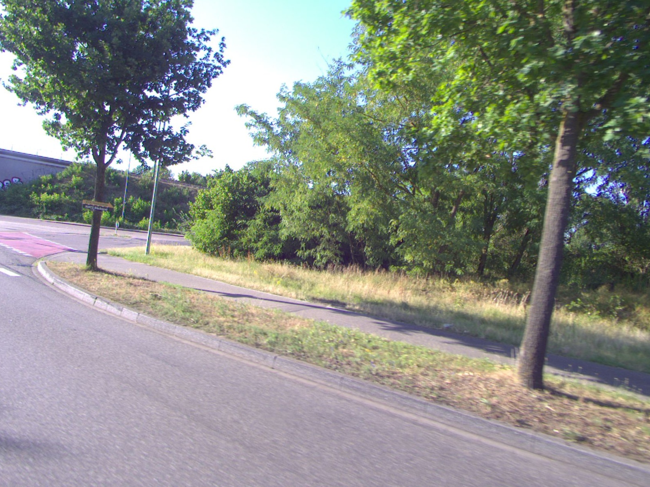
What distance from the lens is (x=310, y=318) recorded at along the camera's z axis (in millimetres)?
8203

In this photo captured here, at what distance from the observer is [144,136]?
9.90 metres

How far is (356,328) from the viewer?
7711mm

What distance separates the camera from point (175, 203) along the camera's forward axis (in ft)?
168

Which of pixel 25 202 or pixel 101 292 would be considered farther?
pixel 25 202

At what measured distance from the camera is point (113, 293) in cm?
811

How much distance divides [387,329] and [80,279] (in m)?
7.35

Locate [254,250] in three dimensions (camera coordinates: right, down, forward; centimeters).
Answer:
(-354, 35, 1990)

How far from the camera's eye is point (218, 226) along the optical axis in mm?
21374

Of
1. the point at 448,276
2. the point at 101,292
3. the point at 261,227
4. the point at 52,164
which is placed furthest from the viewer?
the point at 52,164

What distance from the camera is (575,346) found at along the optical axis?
27.0 ft

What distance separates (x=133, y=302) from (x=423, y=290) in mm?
10670

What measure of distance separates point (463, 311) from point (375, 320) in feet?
15.1

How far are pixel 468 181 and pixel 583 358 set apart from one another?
7.84 meters

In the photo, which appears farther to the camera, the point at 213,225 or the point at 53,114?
the point at 213,225

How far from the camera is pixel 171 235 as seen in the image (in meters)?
41.7

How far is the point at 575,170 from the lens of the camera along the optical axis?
16.4ft

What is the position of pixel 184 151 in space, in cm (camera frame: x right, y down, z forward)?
(-402, -254, 1136)

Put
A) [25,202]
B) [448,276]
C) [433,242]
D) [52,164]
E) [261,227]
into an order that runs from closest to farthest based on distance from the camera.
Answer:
1. [433,242]
2. [448,276]
3. [261,227]
4. [25,202]
5. [52,164]

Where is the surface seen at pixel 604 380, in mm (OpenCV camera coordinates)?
(4209, 1998, 6173)

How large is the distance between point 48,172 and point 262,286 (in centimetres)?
5040

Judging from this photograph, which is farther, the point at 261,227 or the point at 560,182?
the point at 261,227

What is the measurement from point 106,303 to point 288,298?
4461mm
